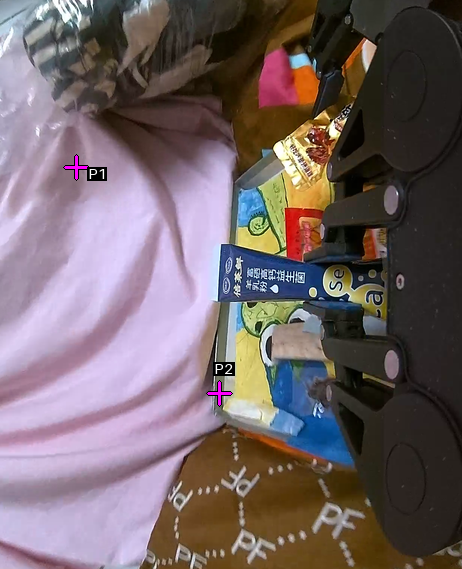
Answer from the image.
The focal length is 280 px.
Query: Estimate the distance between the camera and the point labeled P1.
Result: The camera is 0.403 meters from the point labeled P1.
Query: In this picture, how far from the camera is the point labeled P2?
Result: Roughly 0.345 meters.
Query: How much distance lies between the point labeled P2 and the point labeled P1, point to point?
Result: Looks like 0.430 meters.
